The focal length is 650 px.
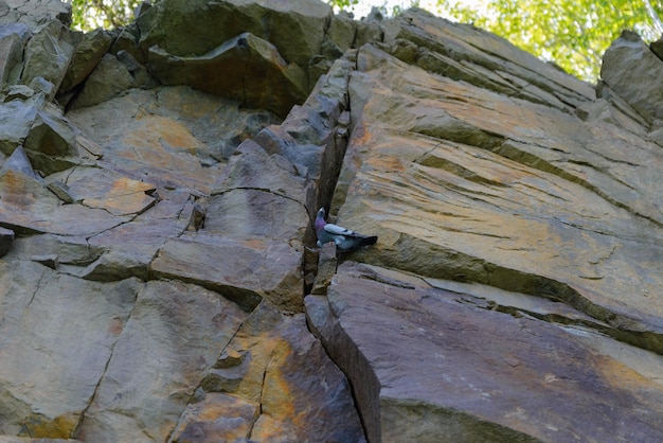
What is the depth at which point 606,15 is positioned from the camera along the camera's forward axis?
22656 millimetres

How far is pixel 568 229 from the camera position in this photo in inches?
309

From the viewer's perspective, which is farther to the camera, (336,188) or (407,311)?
(336,188)

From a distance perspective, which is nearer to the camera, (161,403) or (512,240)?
(161,403)

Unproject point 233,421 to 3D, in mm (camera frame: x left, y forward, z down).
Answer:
(741, 4934, 1510)

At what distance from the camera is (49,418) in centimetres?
486

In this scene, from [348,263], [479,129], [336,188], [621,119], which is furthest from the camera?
[621,119]

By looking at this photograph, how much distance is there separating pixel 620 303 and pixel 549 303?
2.53 ft

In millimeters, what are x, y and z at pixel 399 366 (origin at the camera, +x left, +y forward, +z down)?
(-493, 4711, 1044)

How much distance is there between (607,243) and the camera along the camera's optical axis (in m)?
7.79

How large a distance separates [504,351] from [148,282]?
3.22 m

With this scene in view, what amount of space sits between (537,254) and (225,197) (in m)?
3.54

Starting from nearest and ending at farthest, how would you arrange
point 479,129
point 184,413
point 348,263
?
1. point 184,413
2. point 348,263
3. point 479,129

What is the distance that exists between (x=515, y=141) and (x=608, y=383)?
16.4ft

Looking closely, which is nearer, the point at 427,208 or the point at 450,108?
the point at 427,208

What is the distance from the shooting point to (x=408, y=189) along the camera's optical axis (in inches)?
308

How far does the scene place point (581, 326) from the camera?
20.5 feet

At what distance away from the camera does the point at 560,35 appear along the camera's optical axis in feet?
79.4

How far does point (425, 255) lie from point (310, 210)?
4.79 ft

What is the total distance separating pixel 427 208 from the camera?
24.8 ft

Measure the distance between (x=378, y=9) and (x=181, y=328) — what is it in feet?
35.7

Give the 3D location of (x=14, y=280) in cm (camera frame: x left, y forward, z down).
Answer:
(284, 584, 53)

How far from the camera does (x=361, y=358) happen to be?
483 cm
